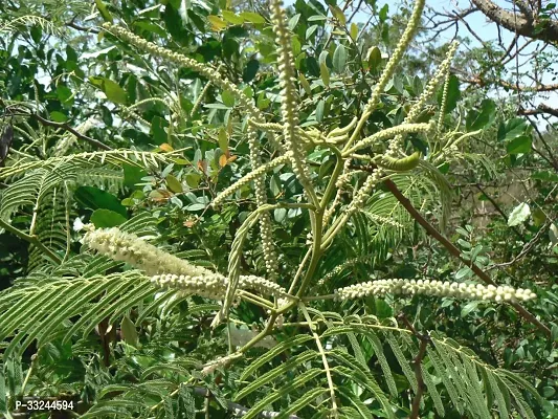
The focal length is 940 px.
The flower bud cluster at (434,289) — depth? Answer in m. about 0.385m
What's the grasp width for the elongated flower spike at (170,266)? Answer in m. about 0.014m
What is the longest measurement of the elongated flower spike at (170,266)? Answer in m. about 0.083m
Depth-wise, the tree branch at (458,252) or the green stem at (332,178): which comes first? the green stem
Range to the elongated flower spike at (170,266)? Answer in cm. about 38.2cm
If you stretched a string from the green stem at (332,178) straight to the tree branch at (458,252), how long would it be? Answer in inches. about 8.4in
